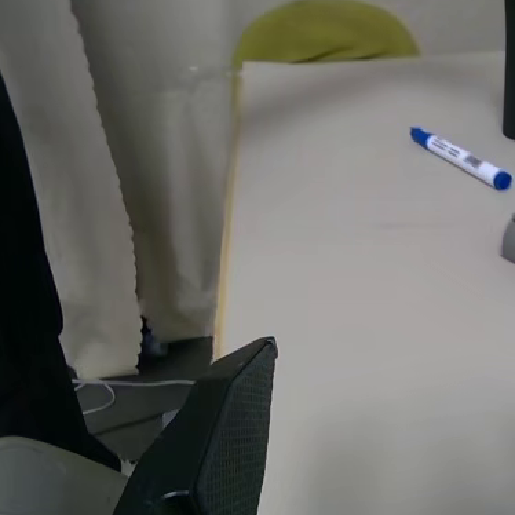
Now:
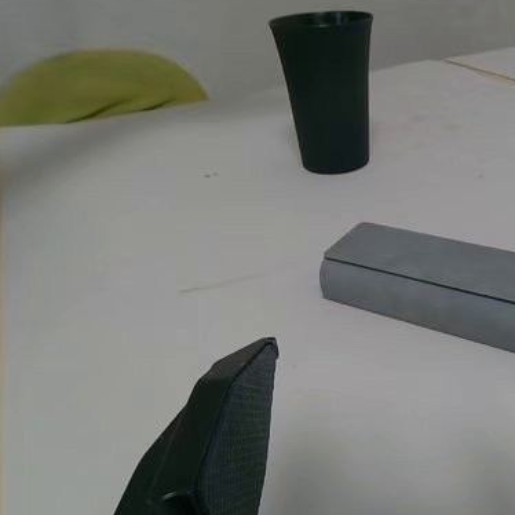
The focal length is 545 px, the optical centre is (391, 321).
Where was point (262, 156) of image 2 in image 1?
[465, 117]
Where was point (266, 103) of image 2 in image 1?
[479, 67]
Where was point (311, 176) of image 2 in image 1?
[509, 143]
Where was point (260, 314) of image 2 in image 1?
[442, 260]
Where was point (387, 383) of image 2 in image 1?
out of view
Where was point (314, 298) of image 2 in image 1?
[493, 256]
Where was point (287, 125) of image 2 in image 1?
[493, 91]
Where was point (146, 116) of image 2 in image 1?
[366, 65]
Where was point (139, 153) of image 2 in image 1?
[356, 99]
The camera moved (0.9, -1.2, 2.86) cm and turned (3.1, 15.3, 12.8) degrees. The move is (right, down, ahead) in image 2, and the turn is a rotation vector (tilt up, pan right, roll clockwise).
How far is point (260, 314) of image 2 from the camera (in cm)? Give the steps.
Same point in image 1: (442, 260)
Lens distortion: small
Without the rotation = (442, 260) rotated by (-3.1, -15.3, -12.8) degrees = (285, 296)
Shift in x = 285 − 260 = 25 px
Pixels from centre = 285 − 391 = -106 px
Depth = (focal length × move right − pixels from centre × move ahead) ÷ shift = (545 × 0.9 − (-106) × 2.86) ÷ 25 = (490.5 − (-303.16)) ÷ 25 = 793.66 ÷ 25 = 31.7 cm
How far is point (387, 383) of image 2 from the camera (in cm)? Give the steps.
Same point in image 1: out of view, so can't triangulate
Estimated depth ≈ 26.3 cm
